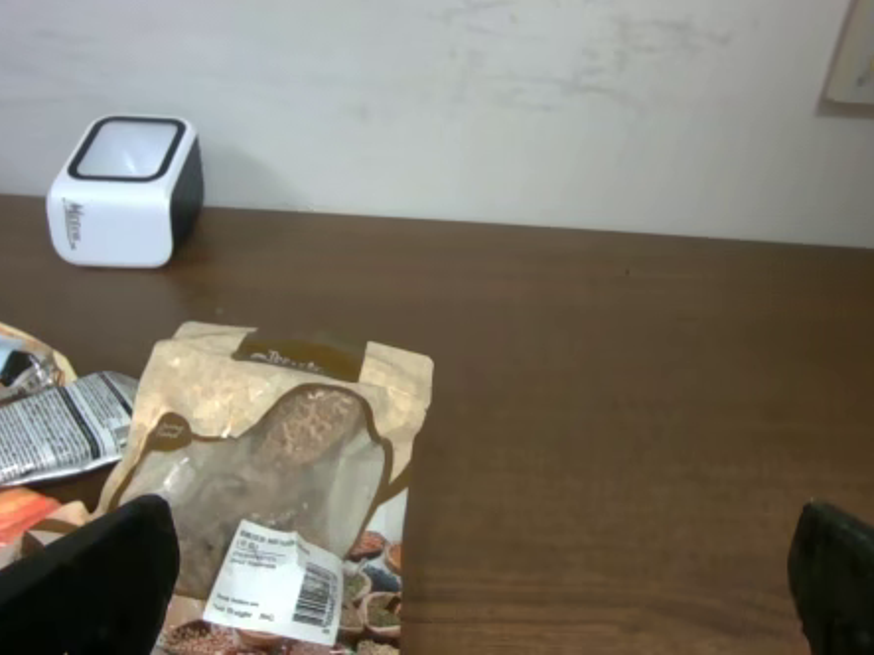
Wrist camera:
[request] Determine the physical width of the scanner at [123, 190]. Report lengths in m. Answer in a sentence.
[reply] Edge to edge, the scanner at [123, 190] spans 0.118 m.
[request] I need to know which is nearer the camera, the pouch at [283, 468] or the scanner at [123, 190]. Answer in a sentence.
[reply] Weighing the pouch at [283, 468] against the scanner at [123, 190] for camera distance, the nearer is the pouch.
